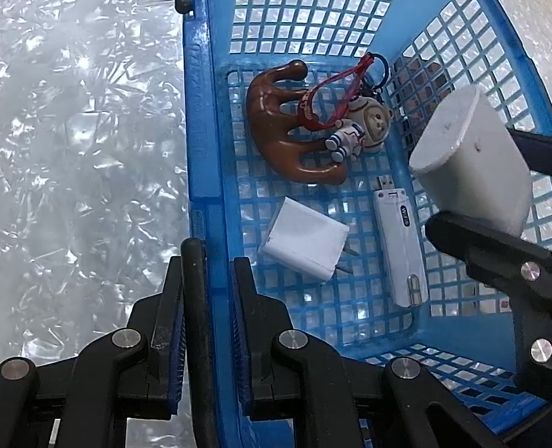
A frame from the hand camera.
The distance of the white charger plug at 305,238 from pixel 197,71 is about 13 centimeters.
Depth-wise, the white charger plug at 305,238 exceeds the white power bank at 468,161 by 10 centimeters.
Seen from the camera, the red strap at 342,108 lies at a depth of 24 centimeters.
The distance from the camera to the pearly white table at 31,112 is 22 centimeters.
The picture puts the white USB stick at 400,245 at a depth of 25 centimeters.
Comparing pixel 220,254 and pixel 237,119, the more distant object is pixel 237,119.
